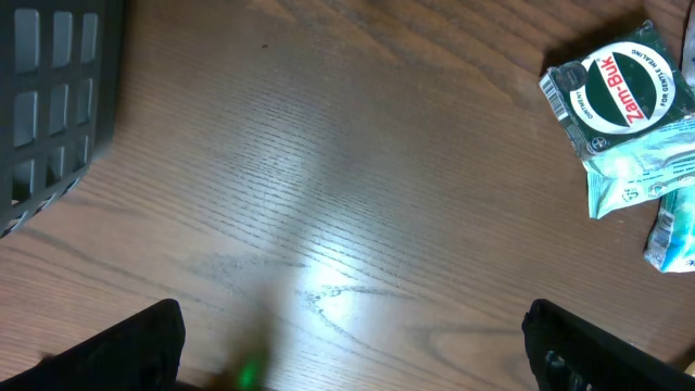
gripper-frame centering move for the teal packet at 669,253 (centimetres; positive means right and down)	+24.2, +8.3
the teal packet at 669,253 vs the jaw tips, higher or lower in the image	higher
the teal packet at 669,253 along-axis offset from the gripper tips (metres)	0.148
